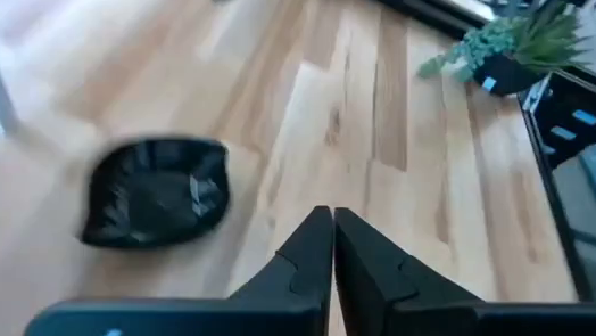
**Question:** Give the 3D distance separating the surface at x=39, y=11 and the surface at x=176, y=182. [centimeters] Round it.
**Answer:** 20 centimeters

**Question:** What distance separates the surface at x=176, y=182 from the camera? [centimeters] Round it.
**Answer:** 25 centimeters

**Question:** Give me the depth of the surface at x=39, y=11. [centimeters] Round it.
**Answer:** 30 centimeters

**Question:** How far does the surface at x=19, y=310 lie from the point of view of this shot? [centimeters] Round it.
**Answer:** 19 centimeters

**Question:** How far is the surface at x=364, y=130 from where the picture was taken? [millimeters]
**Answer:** 381 millimeters

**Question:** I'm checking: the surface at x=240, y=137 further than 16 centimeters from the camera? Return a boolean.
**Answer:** true

